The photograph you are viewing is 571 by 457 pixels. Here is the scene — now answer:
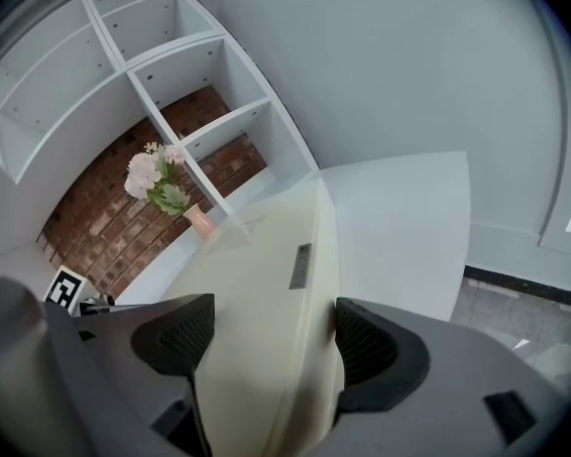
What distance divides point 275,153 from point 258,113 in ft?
0.47

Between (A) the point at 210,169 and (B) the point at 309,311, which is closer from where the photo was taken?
(B) the point at 309,311

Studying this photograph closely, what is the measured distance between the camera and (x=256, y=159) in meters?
0.65

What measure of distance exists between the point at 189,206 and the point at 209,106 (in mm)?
508

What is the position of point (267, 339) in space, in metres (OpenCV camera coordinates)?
(-0.008, 0.053, 0.064)

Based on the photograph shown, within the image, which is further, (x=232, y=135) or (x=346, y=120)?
(x=232, y=135)

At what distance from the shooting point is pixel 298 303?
0.07 m

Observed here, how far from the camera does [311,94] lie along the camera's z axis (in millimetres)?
344

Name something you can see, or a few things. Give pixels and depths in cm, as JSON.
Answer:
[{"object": "small grey label", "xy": [301, 266], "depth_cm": 9.4}]

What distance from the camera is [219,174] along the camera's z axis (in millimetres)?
575

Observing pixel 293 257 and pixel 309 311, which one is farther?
pixel 293 257

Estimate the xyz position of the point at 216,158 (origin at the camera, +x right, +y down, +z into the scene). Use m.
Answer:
(-0.281, -0.287, 0.556)

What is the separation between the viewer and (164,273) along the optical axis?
453mm

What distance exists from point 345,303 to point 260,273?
5.7 cm

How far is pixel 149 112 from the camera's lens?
0.21 m

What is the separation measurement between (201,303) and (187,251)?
519 mm

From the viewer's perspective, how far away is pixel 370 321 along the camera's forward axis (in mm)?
56

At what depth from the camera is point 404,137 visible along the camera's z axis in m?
0.28
